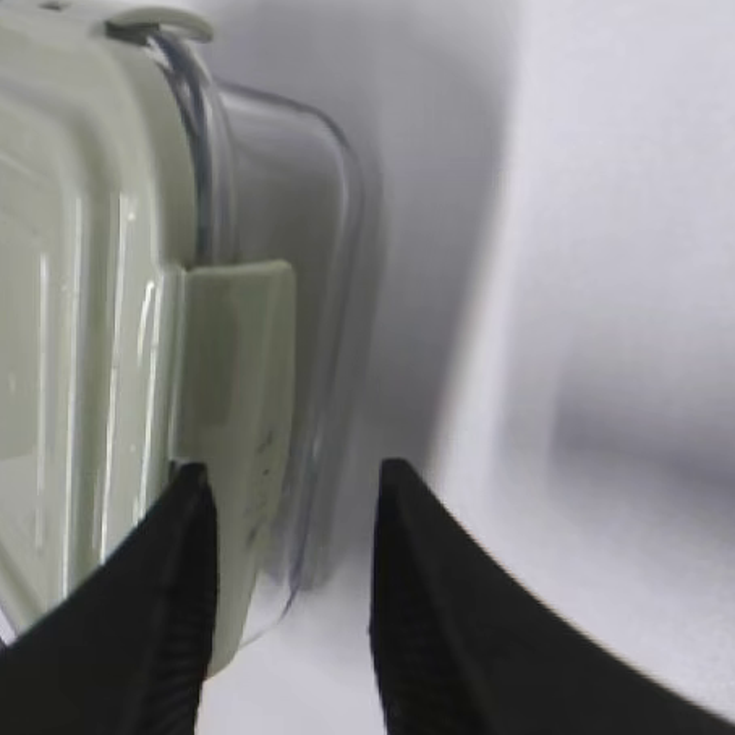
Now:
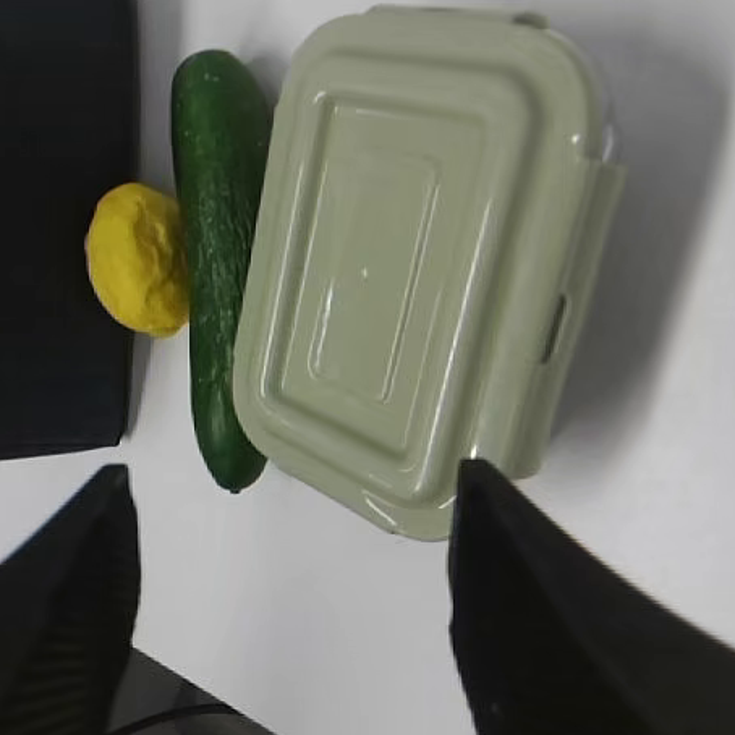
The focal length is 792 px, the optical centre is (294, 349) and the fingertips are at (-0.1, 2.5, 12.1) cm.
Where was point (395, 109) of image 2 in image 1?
[6, 157]
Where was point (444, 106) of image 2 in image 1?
[32, 161]
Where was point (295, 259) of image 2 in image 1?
out of view
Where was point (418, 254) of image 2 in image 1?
[43, 362]
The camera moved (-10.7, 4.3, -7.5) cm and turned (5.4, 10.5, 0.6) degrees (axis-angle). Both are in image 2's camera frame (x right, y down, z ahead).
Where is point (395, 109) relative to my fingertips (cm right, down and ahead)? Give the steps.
Match in image 1: (6, 157)
Lens distortion: small
With the camera's turn undone = (6, 157) rotated by (-5.4, -10.5, -0.6) degrees = (-166, 225)
Shift in x = -166 − 395 = -561 px
Pixels from centre = -166 − 294 = -460 px
Depth = (focal length × move right − pixels from centre × move ahead) ÷ shift = (792 × (-10.7) − (-460) × (-7.5)) ÷ (-561) = (-8474.4 − 3450) ÷ (-561) = -11924.4 ÷ (-561) = 21.3 cm
Right of the camera = (x − centre x) × depth ÷ focal length = (395 − 294) × 21.3 ÷ 792 = 2.7 cm
Down from the camera = (y − centre y) × depth ÷ focal length = (109 − 349) × 21.3 ÷ 792 = -6.5 cm
Offset = (right, down, depth) − fingertips = (2.7, -6.5, 21.3) − (-0.1, 2.5, 12.1) = (2.8, -9.0, 9.2) cm
Would closing now pinch that exact spot? no
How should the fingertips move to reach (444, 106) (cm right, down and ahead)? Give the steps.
Match in image 1: (32, 161)
Lens distortion: small
With the camera's turn undone = (32, 161) rotated by (-5.4, -10.5, -0.6) degrees = (-137, 230)
Shift in x = -137 − 444 = -581 px
Pixels from centre = -137 − 294 = -431 px
Depth = (focal length × move right − pixels from centre × move ahead) ÷ shift = (792 × (-10.7) − (-431) × (-7.5)) ÷ (-581) = (-8474.4 − 3232.5) ÷ (-581) = -11706.9 ÷ (-581) = 20.1 cm
Right of the camera = (x − centre x) × depth ÷ focal length = (444 − 294) × 20.1 ÷ 792 = 3.8 cm
Down from the camera = (y − centre y) × depth ÷ focal length = (106 − 349) × 20.1 ÷ 792 = -6.2 cm
Offset = (right, down, depth) − fingertips = (3.8, -6.2, 20.1) − (-0.1, 2.5, 12.1) = (3.9, -8.7, 8.0) cm
Would closing now pinch that exact spot? no
